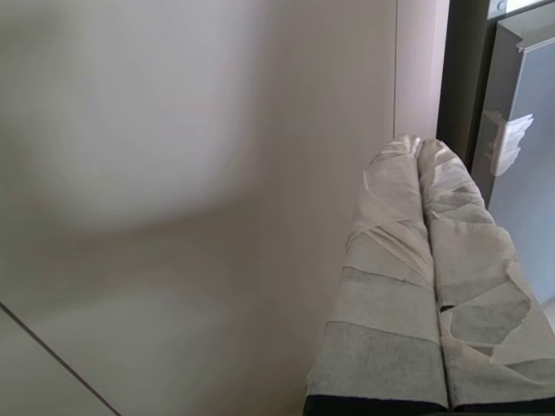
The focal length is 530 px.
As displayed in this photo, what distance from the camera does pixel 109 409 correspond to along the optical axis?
0.72 meters

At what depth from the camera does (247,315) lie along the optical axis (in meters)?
0.73

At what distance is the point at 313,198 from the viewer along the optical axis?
0.63m

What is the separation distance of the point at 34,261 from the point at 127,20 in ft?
0.77

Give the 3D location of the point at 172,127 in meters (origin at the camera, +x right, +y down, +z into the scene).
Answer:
(-0.087, -0.069, 0.471)

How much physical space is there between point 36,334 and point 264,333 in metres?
0.31

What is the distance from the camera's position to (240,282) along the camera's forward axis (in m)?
0.67

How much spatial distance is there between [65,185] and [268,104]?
0.18m

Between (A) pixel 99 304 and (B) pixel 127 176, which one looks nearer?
(B) pixel 127 176

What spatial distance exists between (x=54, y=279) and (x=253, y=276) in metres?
0.23

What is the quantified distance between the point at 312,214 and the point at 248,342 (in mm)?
245

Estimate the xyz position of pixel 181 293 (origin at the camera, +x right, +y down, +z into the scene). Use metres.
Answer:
(-0.105, 0.097, 0.634)

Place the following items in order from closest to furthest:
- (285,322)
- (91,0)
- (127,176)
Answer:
(91,0)
(127,176)
(285,322)

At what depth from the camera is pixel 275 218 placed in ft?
2.03

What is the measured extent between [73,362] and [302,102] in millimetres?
378

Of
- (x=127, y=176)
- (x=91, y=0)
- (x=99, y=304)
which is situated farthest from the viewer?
(x=99, y=304)

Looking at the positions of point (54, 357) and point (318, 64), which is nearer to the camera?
point (318, 64)

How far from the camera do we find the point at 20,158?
432 mm

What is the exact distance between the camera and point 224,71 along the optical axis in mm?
455

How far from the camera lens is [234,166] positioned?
0.54 m

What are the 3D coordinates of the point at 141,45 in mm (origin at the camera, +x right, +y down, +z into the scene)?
(-98, -121, 410)

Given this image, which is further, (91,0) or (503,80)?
(503,80)

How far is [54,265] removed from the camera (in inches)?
20.37
